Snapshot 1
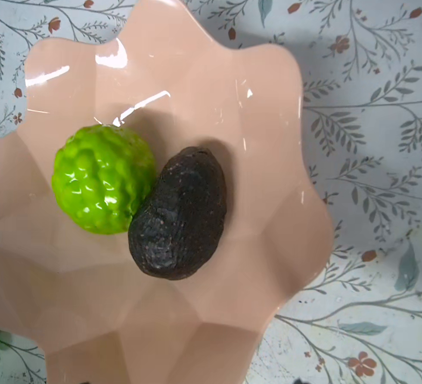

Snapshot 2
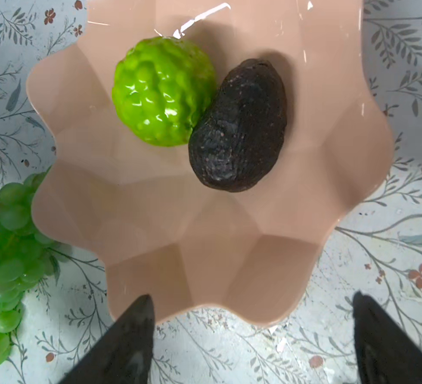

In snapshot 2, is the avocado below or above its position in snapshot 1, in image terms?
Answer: above
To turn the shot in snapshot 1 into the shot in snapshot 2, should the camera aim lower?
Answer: yes
